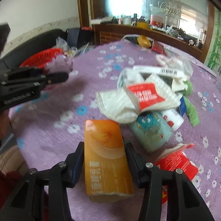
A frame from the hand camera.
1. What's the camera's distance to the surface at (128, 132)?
~16.3 centimeters
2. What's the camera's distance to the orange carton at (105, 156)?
~9.8 centimeters
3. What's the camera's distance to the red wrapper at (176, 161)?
~10.5 centimeters
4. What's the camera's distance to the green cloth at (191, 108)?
~17.1 centimeters
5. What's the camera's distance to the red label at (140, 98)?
~13.3 centimeters
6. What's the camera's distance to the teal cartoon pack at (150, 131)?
~14.4 centimeters
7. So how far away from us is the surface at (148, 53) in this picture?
~40.0 centimeters
